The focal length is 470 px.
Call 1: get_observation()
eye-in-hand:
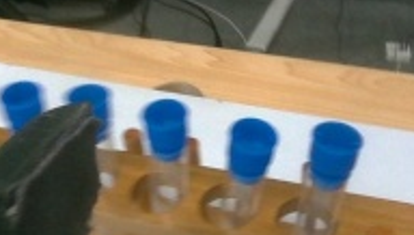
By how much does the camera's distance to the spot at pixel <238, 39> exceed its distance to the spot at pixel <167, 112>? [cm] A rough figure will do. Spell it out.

one hundred forty-four centimetres

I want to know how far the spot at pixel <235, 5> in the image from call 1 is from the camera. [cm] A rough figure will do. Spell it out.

one hundred seventy-eight centimetres

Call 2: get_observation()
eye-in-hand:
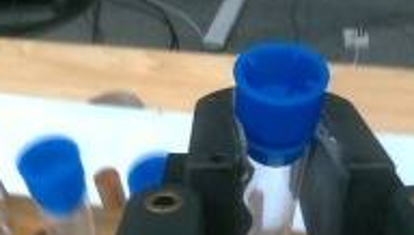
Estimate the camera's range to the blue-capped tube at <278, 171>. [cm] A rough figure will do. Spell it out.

eight centimetres

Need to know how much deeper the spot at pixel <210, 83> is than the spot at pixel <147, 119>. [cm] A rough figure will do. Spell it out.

six centimetres

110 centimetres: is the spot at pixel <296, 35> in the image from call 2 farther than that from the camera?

yes

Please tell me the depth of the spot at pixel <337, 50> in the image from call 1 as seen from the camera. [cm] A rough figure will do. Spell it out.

one hundred fifty-one centimetres

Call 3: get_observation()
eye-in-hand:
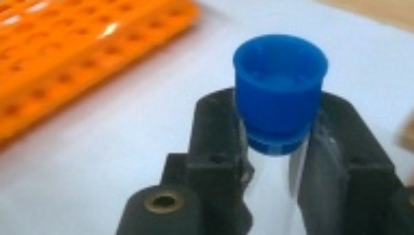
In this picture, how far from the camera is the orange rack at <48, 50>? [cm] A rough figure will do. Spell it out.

thirty-five centimetres

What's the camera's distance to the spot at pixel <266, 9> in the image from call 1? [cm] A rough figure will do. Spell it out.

one hundred seventy-five centimetres

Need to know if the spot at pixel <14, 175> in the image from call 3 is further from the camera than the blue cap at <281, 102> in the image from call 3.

yes

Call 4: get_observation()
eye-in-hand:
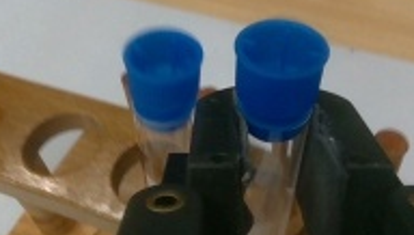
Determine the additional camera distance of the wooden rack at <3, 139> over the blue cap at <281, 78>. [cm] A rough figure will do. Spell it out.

seven centimetres

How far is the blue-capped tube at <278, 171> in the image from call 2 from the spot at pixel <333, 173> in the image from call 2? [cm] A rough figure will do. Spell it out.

one centimetre

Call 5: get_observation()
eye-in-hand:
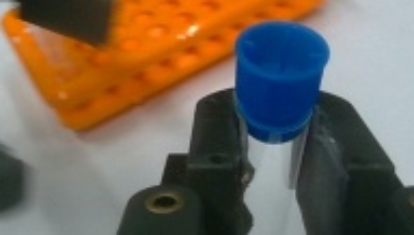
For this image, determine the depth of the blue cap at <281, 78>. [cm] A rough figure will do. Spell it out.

seven centimetres

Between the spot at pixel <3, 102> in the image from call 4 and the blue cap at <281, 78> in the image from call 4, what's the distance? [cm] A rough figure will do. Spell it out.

eleven centimetres

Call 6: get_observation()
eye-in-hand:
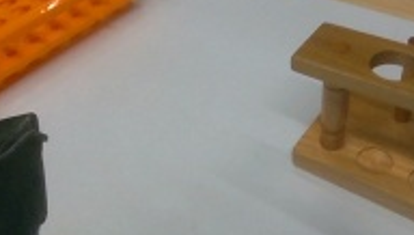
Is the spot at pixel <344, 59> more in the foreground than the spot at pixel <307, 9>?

yes

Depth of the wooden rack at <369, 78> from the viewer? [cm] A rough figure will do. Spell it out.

twenty-one centimetres

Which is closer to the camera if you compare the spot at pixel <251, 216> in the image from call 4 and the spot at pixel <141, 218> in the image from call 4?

the spot at pixel <141, 218> in the image from call 4

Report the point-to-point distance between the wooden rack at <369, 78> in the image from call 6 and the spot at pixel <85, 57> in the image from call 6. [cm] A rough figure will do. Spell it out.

twenty-seven centimetres

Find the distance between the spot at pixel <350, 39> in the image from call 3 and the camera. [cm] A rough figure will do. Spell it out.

thirty-seven centimetres

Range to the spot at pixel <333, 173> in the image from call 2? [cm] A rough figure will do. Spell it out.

eight centimetres

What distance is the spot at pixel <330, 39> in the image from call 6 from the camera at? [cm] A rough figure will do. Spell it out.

twenty-three centimetres

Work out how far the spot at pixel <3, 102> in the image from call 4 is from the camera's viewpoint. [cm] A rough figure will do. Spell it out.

fifteen centimetres

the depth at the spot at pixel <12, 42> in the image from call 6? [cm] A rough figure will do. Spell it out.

thirty-seven centimetres

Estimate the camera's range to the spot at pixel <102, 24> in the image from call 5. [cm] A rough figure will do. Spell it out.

nineteen centimetres

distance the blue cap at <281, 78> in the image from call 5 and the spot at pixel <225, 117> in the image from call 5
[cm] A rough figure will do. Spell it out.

two centimetres

